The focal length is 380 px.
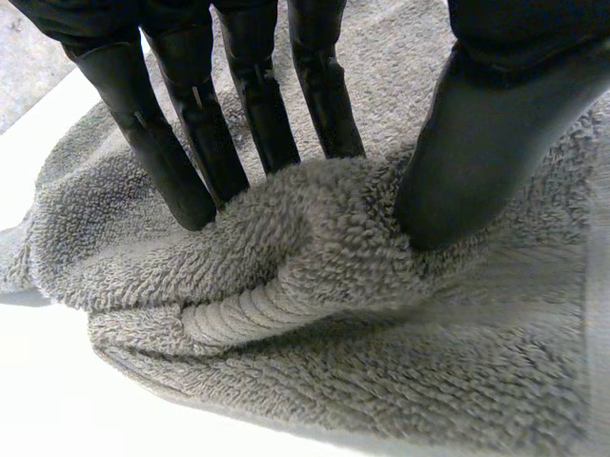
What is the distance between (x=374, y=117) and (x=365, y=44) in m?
0.08

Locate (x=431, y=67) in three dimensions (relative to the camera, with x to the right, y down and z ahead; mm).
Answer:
(69, -91, 205)

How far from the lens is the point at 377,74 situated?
22.0 cm

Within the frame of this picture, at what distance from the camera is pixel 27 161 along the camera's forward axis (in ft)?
1.62

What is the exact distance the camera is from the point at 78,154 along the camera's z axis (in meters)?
0.31

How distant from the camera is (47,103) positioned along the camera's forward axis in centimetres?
66.3

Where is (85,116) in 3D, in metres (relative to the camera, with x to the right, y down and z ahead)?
(-0.193, -0.101, 0.325)

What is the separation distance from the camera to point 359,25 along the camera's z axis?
0.866ft

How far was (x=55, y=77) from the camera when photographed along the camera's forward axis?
2.417ft

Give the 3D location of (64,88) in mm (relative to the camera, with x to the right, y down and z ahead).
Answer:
(-445, -265, 682)

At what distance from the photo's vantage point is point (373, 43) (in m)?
0.24

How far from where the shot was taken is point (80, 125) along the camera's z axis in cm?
32.1

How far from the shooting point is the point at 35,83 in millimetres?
709

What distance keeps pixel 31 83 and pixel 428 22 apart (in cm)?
77.3
